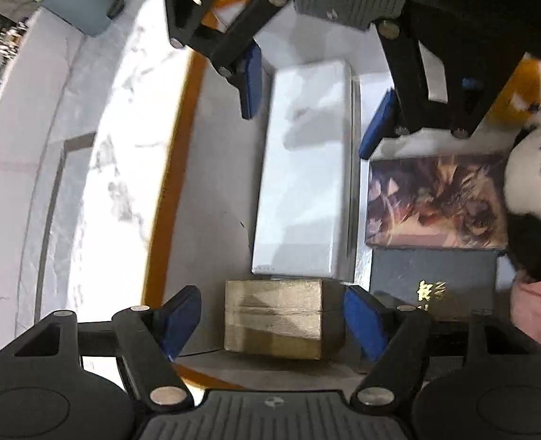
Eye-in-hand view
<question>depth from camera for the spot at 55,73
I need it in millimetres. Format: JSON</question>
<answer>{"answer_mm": 1351}</answer>
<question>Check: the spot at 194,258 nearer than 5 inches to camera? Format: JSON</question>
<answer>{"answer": false}</answer>
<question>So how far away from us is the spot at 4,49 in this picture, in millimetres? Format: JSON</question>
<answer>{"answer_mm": 1180}</answer>
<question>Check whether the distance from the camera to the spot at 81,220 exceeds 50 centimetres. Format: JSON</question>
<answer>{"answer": false}</answer>
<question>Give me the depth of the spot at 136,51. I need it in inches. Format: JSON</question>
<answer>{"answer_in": 15.1}</answer>
